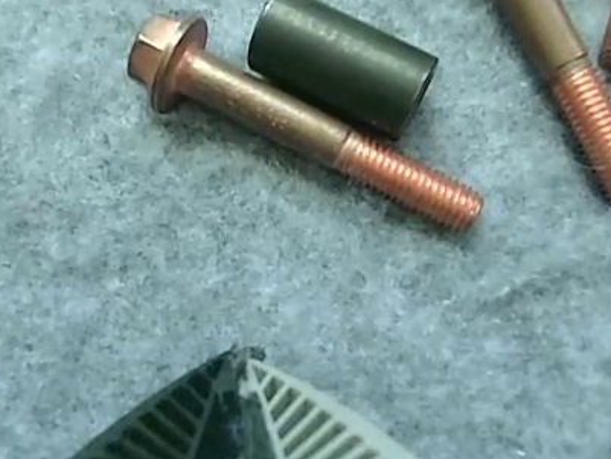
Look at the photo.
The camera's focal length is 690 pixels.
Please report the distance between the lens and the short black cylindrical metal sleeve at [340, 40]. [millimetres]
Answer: 134
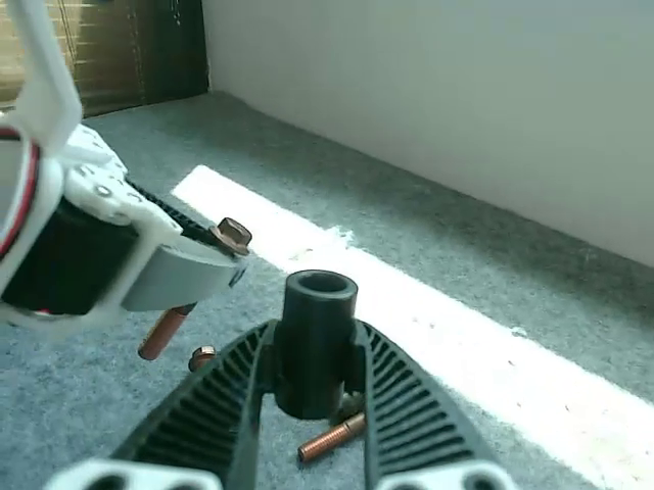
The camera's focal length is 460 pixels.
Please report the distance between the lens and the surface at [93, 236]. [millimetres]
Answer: 120
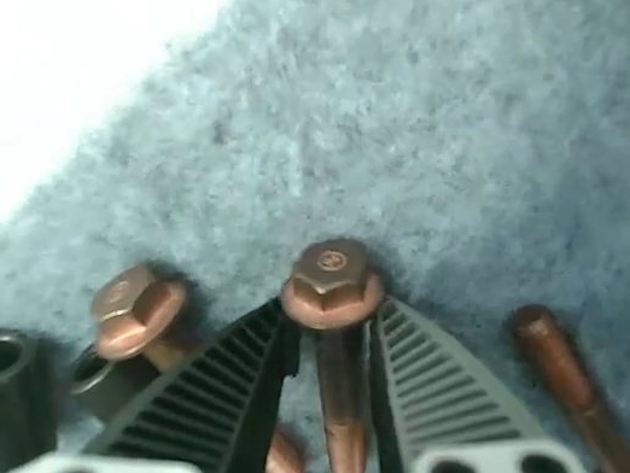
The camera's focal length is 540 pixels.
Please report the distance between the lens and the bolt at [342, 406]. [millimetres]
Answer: 123
